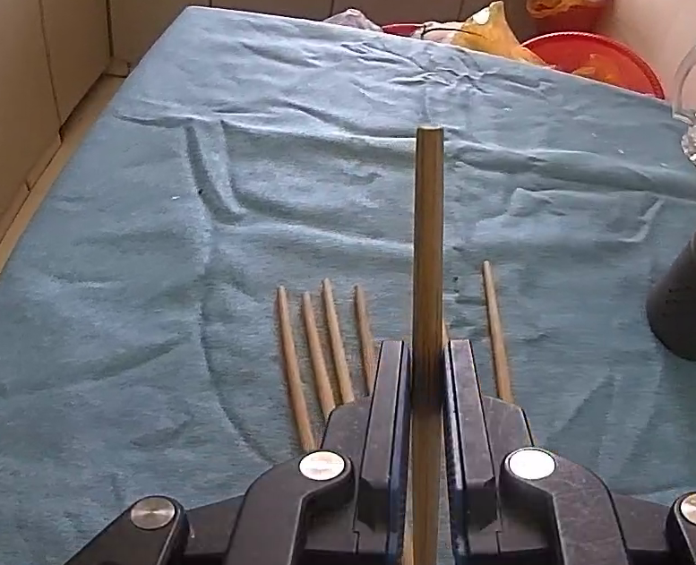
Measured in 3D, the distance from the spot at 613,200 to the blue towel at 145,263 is 388 millimetres.
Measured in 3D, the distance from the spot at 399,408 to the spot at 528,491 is 31 millimetres.
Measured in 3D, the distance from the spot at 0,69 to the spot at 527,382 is 1275 millimetres.
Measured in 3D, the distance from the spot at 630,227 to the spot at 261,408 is 338 millimetres.
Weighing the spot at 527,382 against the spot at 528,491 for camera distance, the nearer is the spot at 528,491.
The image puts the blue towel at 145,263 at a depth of 343 millimetres.
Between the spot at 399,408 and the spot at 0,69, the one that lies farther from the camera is the spot at 0,69.
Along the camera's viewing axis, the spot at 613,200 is 448 millimetres out.
